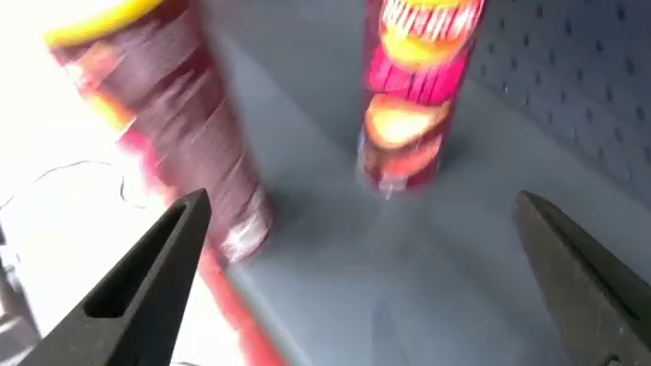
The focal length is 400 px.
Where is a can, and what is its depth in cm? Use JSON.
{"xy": [131, 47], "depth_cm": 13.5}
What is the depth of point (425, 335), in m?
0.279
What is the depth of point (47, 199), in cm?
144.9
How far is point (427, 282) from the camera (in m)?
0.297
